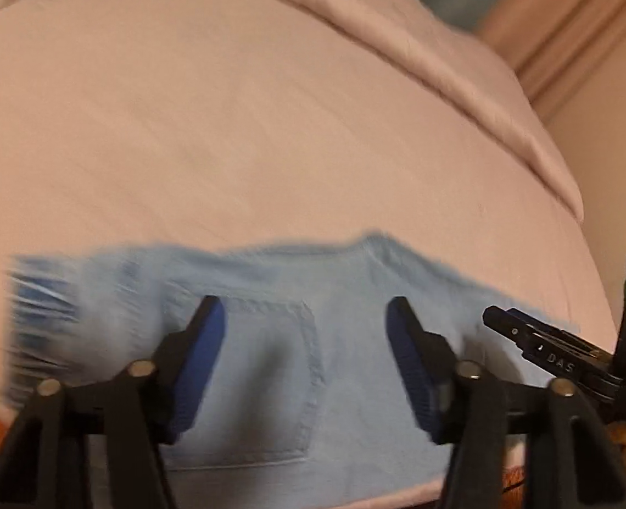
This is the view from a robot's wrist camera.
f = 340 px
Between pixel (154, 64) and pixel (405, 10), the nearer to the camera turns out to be pixel (154, 64).
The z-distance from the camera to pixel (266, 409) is 17.5 cm.
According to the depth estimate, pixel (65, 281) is 14.3 cm from the camera.
